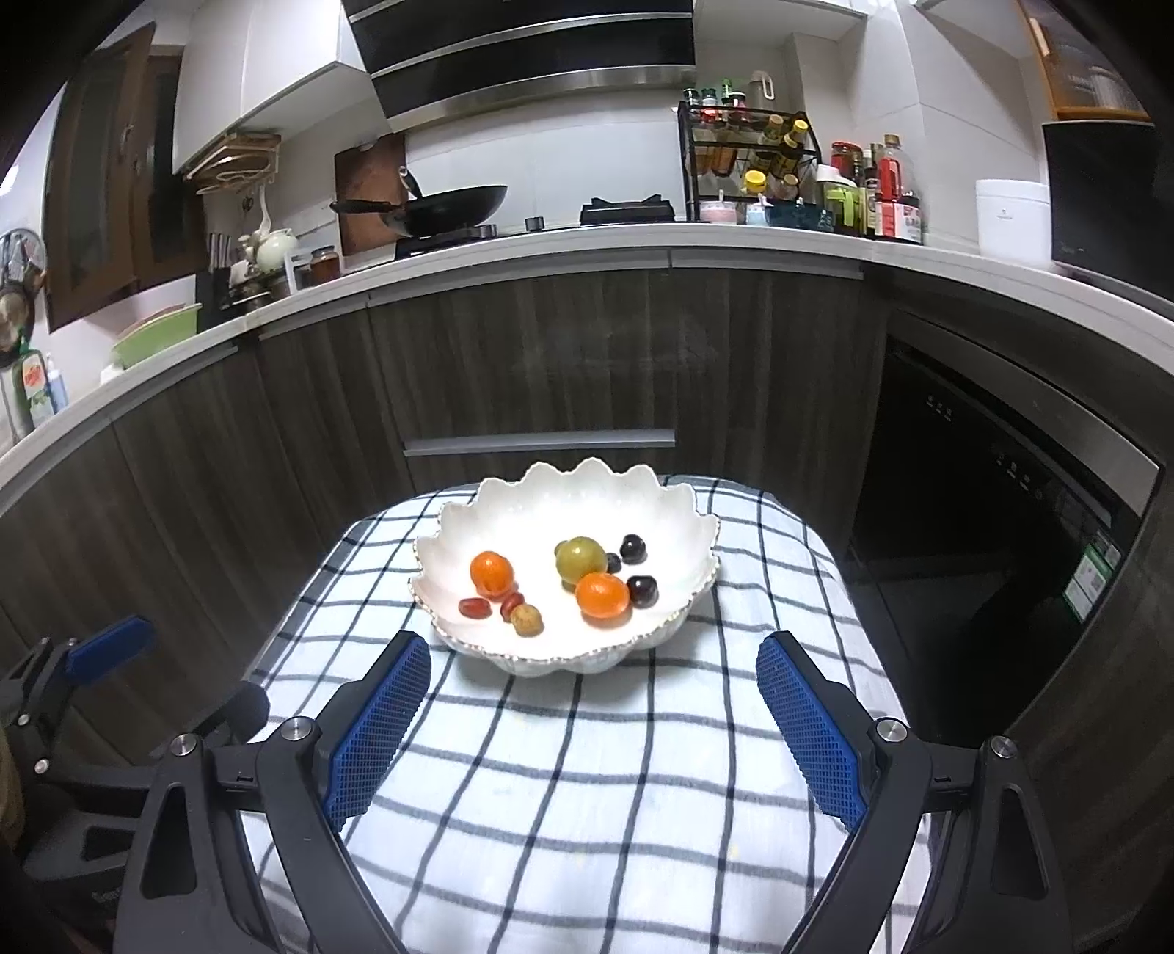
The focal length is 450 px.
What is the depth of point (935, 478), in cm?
54.4
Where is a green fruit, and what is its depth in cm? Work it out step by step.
Position in the image: (577, 558)
Opposite edges: (557, 569), (601, 548)
Apparent size = √((601 - 557)² + (569 - 548)²) = 49 px
Physical size ≈ 4.5 cm
Distance = focal length × physical size / apparent size = 450 × 4.5 / 49 = 41.3 cm
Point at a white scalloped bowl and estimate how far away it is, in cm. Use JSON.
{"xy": [523, 518], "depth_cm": 50.4}
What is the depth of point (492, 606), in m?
0.42
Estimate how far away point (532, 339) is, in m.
0.78
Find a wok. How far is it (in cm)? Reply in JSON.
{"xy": [438, 213], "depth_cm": 81.7}
